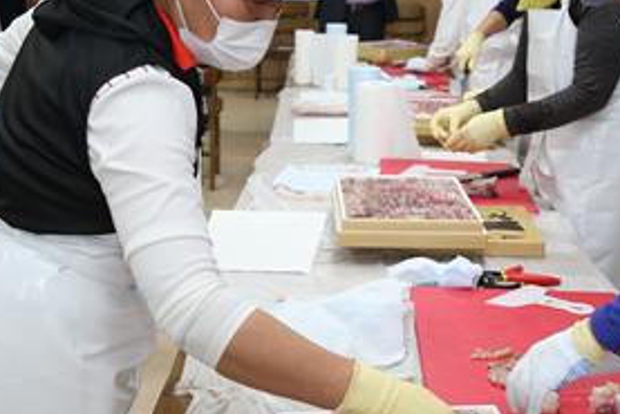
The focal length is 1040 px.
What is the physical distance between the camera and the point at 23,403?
1419 millimetres

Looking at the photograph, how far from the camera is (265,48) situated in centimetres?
135

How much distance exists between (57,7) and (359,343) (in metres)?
0.67

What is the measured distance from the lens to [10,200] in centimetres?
138

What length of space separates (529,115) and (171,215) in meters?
1.57

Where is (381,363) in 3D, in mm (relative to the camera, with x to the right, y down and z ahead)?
(107, 232, 1556)

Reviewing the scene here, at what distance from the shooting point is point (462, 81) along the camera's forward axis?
4.11m

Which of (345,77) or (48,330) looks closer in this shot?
(48,330)

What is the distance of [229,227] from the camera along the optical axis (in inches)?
84.8

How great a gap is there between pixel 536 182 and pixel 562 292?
1.05 meters

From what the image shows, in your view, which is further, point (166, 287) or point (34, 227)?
point (34, 227)

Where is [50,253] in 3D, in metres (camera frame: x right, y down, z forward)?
(-0.34, 0.06, 1.40)

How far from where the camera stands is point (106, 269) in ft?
4.61

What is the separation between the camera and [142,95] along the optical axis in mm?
1190

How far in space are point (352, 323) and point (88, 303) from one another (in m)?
0.44

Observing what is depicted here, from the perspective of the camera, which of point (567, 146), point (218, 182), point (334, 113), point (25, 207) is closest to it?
point (25, 207)

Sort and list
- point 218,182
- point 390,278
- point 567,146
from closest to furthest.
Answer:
point 390,278, point 567,146, point 218,182

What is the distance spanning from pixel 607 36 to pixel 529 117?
0.27 metres

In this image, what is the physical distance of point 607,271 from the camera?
9.06ft

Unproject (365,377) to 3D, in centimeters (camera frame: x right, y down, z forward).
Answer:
(6, 18, 114)

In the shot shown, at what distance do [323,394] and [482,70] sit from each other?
2.91 metres

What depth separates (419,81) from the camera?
426 cm

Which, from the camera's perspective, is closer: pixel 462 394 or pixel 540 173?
pixel 462 394
